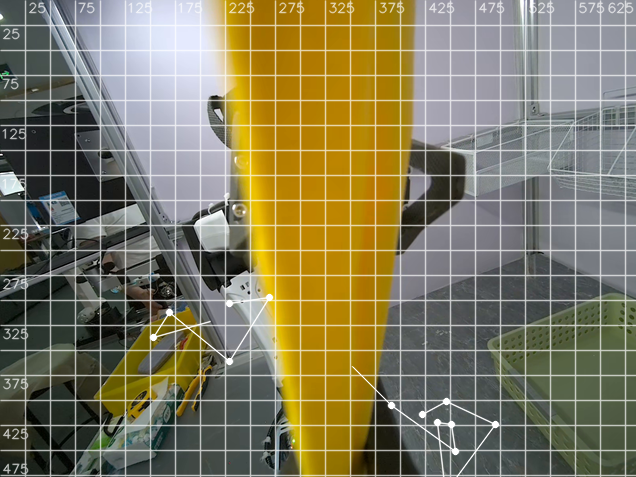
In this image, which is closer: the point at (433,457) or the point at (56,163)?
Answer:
the point at (433,457)
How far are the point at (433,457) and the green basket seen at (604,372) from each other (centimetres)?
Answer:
34.3 centimeters
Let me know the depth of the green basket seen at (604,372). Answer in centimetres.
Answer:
43.5 centimeters
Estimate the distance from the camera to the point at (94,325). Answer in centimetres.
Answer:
113.1 centimeters
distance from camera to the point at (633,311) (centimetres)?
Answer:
44.6 centimeters
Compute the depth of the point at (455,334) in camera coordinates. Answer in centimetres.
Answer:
62.7 centimeters
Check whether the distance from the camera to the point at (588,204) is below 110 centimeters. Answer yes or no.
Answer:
yes
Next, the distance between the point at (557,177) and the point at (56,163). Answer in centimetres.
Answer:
113.4 centimeters
